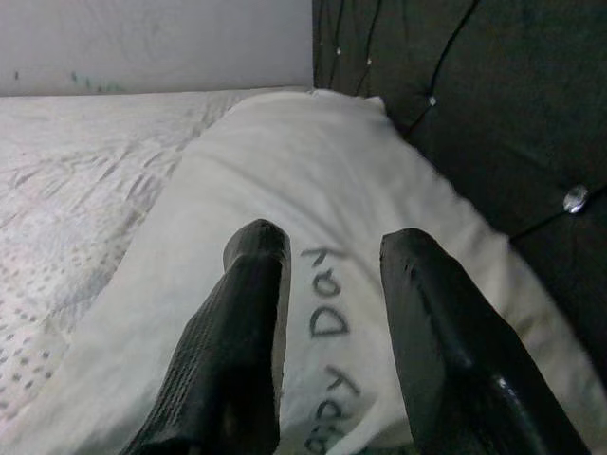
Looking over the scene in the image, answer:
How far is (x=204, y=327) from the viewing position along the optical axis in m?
0.063

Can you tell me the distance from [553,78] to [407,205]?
13.5 centimetres

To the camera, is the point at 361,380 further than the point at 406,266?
Yes

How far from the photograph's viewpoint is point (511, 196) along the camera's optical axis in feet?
1.081

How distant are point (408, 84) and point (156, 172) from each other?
0.477 meters

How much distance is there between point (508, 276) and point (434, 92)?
29.1 centimetres

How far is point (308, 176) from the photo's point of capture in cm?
30.7

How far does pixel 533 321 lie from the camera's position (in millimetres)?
217

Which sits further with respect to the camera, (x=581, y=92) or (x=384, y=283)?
(x=581, y=92)

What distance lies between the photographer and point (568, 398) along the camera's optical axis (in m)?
0.207

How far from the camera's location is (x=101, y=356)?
24.3 centimetres

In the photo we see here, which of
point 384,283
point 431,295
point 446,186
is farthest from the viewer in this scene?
point 446,186

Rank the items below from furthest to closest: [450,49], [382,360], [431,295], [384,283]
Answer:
[450,49] → [382,360] → [384,283] → [431,295]

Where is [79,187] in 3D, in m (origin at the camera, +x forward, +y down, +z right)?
(0.682, -0.063, -0.395)

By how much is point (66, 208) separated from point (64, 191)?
0.244 ft

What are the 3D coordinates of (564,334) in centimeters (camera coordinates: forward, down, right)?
(22.2, 6.4, 14.9)

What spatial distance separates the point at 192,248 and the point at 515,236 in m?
0.263

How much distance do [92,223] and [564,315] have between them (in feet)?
1.916

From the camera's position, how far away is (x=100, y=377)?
23.4cm

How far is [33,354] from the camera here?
0.359 metres

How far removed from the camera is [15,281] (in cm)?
45.4

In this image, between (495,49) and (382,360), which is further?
(495,49)

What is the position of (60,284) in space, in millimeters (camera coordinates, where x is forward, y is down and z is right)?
(448, 71, -282)
